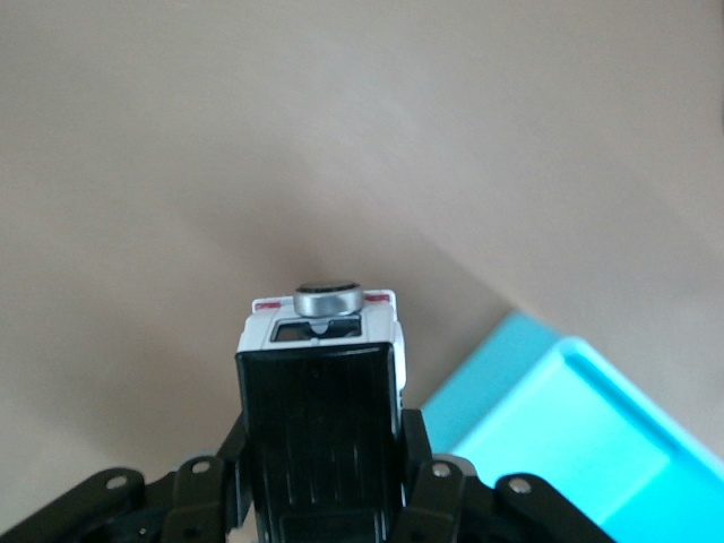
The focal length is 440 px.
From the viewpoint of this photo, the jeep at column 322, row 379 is thirteen centimetres away.
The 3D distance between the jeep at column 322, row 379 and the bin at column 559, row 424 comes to thirty-six centimetres.
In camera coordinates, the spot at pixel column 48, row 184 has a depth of thirty-five centimetres.
